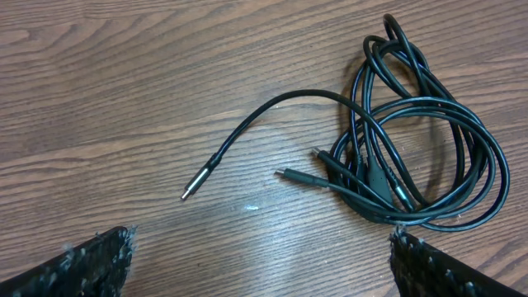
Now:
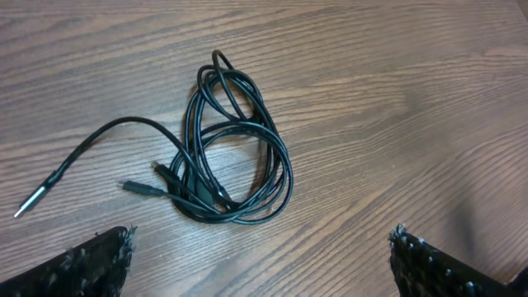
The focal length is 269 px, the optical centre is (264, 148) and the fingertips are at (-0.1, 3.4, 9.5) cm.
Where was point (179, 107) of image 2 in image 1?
[333, 87]
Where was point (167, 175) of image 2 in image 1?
[333, 162]
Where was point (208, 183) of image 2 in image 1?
[388, 173]
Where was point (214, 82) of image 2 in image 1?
[382, 52]
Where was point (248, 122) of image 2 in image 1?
[433, 98]
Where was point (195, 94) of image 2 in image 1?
[359, 69]
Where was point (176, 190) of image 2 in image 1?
[344, 182]
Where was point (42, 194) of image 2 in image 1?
[205, 177]
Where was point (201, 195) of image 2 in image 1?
[375, 189]
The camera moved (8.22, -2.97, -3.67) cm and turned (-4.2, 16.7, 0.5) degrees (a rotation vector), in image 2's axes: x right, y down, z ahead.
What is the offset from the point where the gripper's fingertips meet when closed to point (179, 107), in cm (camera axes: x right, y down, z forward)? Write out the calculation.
Same point in image 1: (333, 87)
Lens distortion: small
Without the rotation = (333, 87) rotated by (4.2, -16.7, -0.5) degrees = (253, 68)
Shift in x = 253 − 179 = 74 px
Pixels from centre = 253 − 264 = -11 px
Depth = (focal length × move right − pixels from centre × move ahead) / shift = (269 × 8.22 − (-11) × (-3.67)) / 74 = (2211.18 − 40.37) / 74 = 2170.81 / 74 = 29.3 cm
Right of the camera = (x − centre x) × depth / focal length = (179 − 264) × 29.3 / 269 = -9.3 cm
Down from the camera = (y − centre y) × depth / focal length = (107 − 148) × 29.3 / 269 = -4.5 cm
From the fingertips = (right, down, depth) − fingertips = (-9.3, -4.5, 29.3) − (-0.1, 3.4, 9.5) = (-9.2, -7.9, 19.8) cm
Between the fingers? no
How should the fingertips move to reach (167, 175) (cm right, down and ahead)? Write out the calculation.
Same point in image 1: (333, 162)
Lens distortion: small
Without the rotation = (333, 162) rotated by (4.2, -16.7, -0.5) degrees = (253, 142)
Shift in x = 253 − 167 = 86 px
Pixels from centre = 253 − 264 = -11 px
Depth = (focal length × move right − pixels from centre × move ahead) / shift = (269 × 8.22 − (-11) × (-3.67)) / 86 = (2211.18 − 40.37) / 86 = 2170.81 / 86 = 25.2 cm
Right of the camera = (x − centre x) × depth / focal length = (167 − 264) × 25.2 / 269 = -9.1 cm
Down from the camera = (y − centre y) × depth / focal length = (175 − 148) × 25.2 / 269 = 2.5 cm
From the fingertips = (right, down, depth) − fingertips = (-9.1, 2.5, 25.2) − (-0.1, 3.4, 9.5) = (-9.0, -0.9, 15.7) cm
Between the fingers? no
